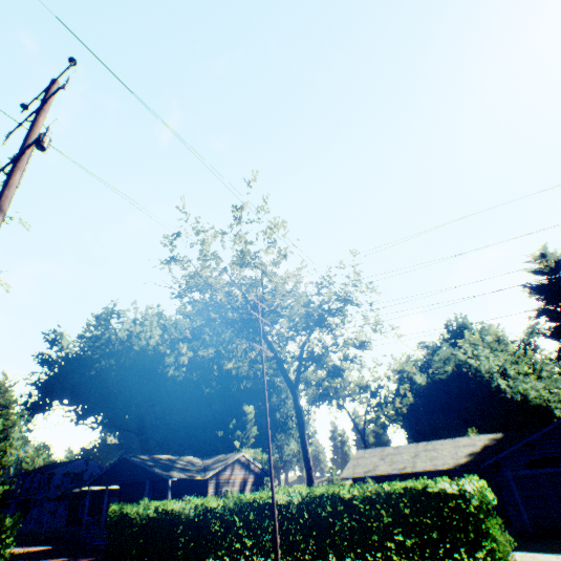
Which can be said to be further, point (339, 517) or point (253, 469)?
point (253, 469)

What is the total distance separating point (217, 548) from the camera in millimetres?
15260

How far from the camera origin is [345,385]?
50446 mm

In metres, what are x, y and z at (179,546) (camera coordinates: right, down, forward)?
(-5.02, 13.25, 15.85)

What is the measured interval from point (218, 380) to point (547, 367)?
2212 inches

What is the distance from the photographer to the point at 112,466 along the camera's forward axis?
1147 inches

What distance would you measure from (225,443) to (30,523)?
32529 millimetres

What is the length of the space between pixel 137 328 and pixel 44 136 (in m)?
59.3

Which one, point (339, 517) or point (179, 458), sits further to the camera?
point (179, 458)

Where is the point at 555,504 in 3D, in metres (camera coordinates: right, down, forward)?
(14.38, 11.92, 18.24)

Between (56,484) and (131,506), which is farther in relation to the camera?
(56,484)

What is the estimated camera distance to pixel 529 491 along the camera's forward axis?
62.0 feet

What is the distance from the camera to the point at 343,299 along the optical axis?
3759 cm

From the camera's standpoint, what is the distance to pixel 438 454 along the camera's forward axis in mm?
26747

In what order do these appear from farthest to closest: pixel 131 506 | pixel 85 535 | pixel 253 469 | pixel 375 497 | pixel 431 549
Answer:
pixel 253 469
pixel 85 535
pixel 131 506
pixel 375 497
pixel 431 549

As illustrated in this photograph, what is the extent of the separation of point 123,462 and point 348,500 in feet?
78.3

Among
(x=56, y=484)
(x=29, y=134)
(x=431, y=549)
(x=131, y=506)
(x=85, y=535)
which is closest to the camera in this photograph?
(x=29, y=134)

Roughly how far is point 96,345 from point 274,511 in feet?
174

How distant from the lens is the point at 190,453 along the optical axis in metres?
61.2

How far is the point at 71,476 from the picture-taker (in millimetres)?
53115

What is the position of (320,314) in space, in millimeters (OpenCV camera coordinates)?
(4000, 3674, 35101)

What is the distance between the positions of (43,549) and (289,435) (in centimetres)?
4559

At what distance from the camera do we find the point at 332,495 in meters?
14.3
